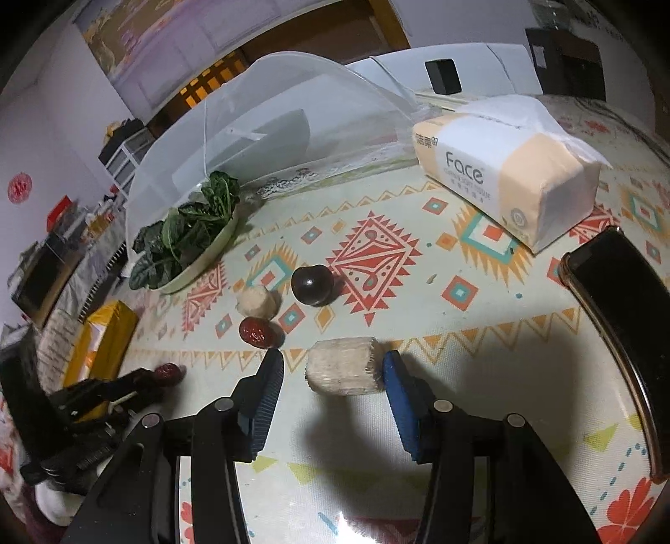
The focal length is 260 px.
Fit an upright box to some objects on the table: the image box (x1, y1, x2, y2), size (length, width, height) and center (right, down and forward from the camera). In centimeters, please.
1. beige cylindrical root piece: [306, 337, 384, 395], [3.5, 2.4, 2.5], [0.8, 4.9, 12.1] cm
2. dark round fruit: [291, 264, 335, 306], [2.7, 1.9, 2.4], [-1.3, 1.1, 17.0] cm

